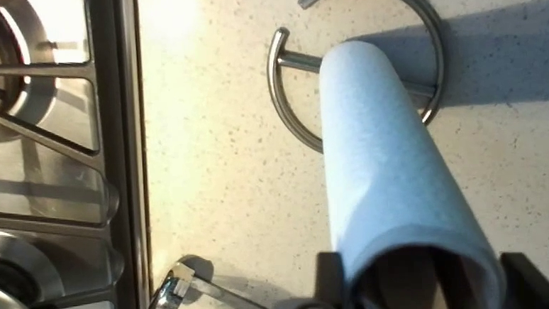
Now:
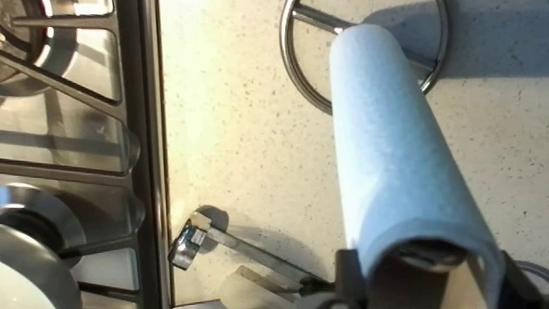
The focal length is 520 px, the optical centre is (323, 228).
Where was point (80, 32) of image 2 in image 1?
[58, 78]
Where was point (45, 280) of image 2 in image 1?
out of view
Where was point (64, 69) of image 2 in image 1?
[40, 117]
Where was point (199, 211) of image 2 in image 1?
[182, 261]
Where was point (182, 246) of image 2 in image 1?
[163, 300]
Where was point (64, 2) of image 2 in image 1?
[43, 47]
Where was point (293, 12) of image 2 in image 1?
[279, 59]
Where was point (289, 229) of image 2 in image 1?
[276, 278]
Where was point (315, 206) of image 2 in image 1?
[304, 255]
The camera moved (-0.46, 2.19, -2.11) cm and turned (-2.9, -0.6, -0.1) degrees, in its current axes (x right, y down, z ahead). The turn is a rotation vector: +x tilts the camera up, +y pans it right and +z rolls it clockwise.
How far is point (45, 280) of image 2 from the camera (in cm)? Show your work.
In image 1: out of view, so can't triangulate
Depth by eye ~ 43.6 cm
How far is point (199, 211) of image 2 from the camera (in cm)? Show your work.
In image 1: (182, 261)
Lens distortion: small
Corrected for the turn = (182, 261) rotated by (2.9, 0.6, 0.1) degrees = (188, 234)
Parallax in y = 234 - 211 = 23 px
Pixels from centre = 234 - 228 = 6 px
Depth = (focal length * move down - pixels from centre * move ahead) / parallax = (520 * 2.19 - 6 * (-2.11)) / 23 = (1138.8 - (-12.66)) / 23 = 1151.46 / 23 = 50.1 cm
